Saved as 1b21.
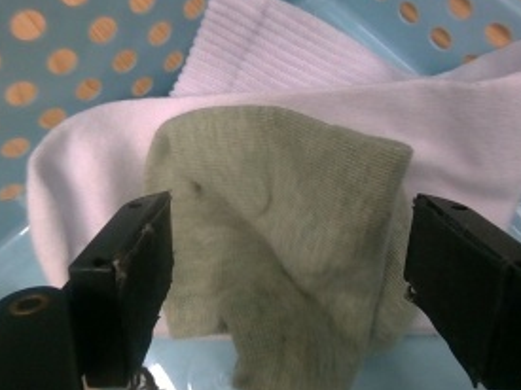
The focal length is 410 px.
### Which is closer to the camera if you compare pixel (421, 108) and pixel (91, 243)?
Pixel (91, 243).

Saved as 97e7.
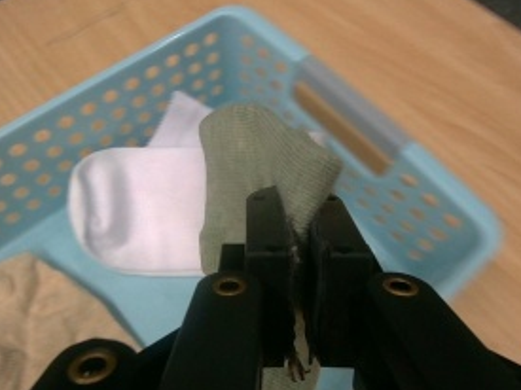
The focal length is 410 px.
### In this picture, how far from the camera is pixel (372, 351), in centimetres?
7.1 centimetres.

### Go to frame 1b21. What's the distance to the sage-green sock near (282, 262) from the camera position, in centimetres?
11.6 centimetres.

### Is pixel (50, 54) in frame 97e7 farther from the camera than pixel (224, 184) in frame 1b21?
Yes.

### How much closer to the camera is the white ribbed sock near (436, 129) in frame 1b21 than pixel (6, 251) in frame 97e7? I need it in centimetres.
14.5 centimetres.

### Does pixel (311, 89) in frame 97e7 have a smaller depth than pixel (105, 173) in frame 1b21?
No.

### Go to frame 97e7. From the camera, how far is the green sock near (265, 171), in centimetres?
12.1 centimetres.

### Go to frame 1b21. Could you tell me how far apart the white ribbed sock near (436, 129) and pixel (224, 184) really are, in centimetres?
6.4 centimetres.

